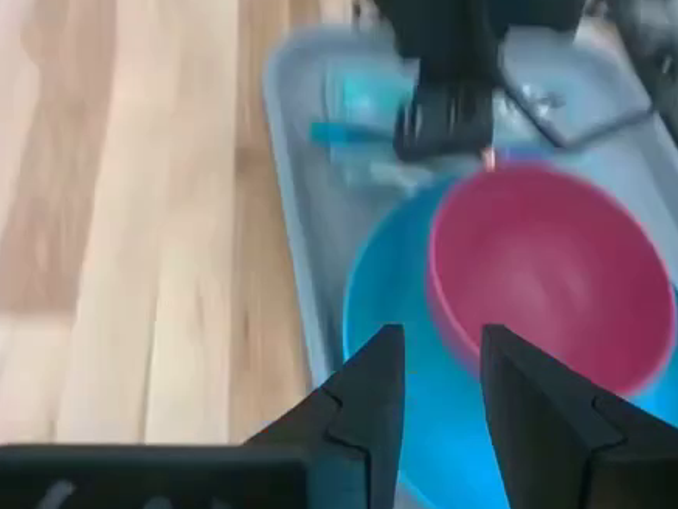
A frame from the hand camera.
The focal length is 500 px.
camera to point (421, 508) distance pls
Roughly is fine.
29 cm

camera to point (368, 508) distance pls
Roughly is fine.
6 cm

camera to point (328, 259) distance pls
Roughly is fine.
35 cm

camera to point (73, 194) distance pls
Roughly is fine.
35 cm

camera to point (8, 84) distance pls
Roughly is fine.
38 cm

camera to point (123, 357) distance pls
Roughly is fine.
31 cm

